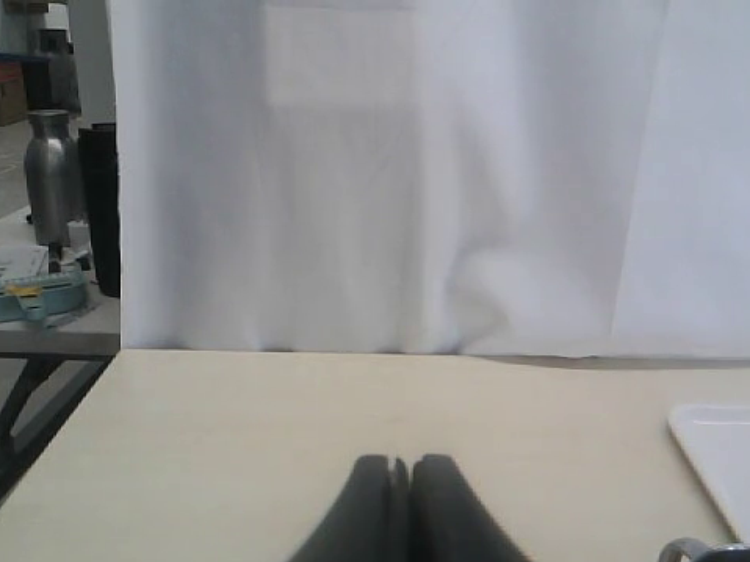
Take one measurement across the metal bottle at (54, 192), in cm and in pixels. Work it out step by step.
True span ≈ 18.0 cm
Opposite edges: (45, 109), (61, 243)
Span in pixels = √((61 - 45)² + (243 - 109)²) = 135 px
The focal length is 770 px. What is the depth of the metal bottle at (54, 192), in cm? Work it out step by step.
Depth = focal length · true span / span in pixels = 770 · 18.0 / 135 = 102.7 cm
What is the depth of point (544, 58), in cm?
61.0
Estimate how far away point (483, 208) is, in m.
0.66
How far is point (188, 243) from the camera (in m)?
0.69
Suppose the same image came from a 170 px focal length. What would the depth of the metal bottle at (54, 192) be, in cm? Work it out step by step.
Depth = focal length · true span / span in pixels = 170 · 18.0 / 135 = 22.7 cm
